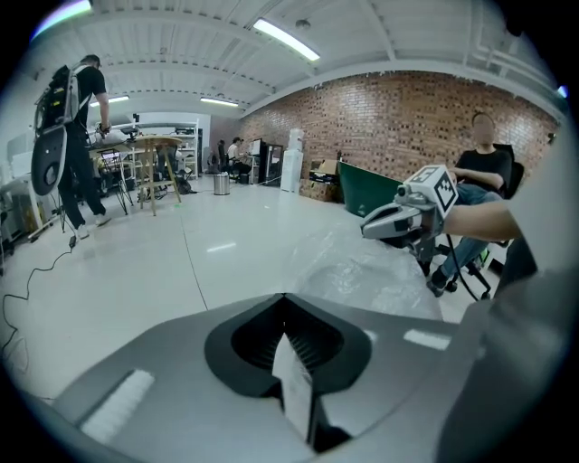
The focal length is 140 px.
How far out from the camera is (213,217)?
1.096m

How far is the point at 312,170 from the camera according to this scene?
2284mm

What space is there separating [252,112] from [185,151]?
8.487ft

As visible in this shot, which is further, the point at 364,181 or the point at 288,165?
the point at 288,165

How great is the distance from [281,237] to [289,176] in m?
2.082

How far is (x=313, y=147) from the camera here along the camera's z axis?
8.384 feet

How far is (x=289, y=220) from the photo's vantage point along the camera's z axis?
121.2 centimetres

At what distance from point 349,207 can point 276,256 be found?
4.773 ft

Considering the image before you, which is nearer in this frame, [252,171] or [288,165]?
[288,165]

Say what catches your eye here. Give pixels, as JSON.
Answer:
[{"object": "bag", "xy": [362, 270]}]

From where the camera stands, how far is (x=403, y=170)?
5.051 ft

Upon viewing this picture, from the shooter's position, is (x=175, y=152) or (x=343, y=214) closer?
(x=343, y=214)

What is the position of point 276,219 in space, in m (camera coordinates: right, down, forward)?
(-0.079, -0.094, 1.191)

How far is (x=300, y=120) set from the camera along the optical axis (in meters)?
2.592

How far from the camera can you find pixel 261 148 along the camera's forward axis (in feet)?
10.367

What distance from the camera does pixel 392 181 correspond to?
1.215 meters

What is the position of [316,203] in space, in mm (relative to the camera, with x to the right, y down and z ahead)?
(472, -416, 2047)

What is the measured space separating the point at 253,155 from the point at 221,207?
265.6 cm
